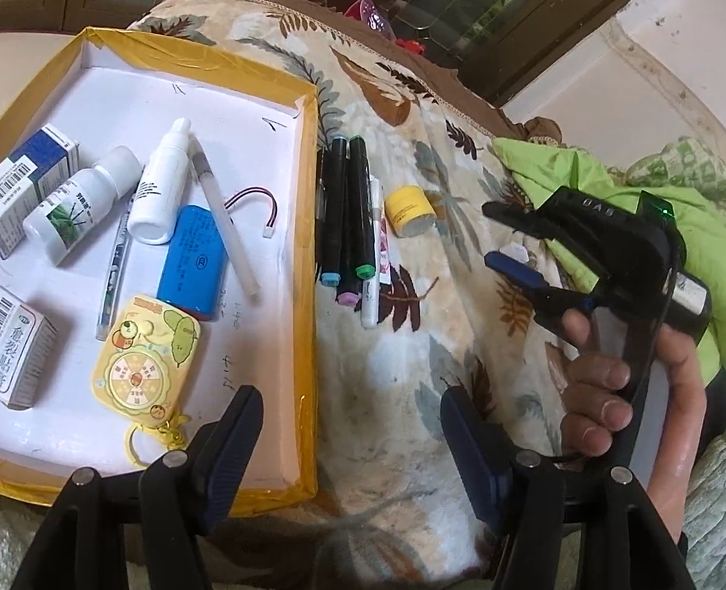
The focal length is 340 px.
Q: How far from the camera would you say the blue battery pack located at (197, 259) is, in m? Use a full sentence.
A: The distance between the lens and the blue battery pack located at (197, 259) is 0.169 meters.
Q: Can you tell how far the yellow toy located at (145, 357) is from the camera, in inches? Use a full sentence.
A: The yellow toy located at (145, 357) appears at a camera distance of 5.3 inches.
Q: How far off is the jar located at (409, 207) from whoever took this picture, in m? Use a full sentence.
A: Looking through the camera, the jar located at (409, 207) is about 0.276 meters away.
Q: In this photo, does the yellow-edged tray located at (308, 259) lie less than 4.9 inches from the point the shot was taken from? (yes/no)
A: No.
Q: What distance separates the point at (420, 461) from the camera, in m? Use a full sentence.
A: The distance from the camera to the point at (420, 461) is 0.207 meters.
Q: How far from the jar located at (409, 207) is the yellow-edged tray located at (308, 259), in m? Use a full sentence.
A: Measured point to point, the yellow-edged tray located at (308, 259) and the jar located at (409, 207) are 0.124 meters apart.
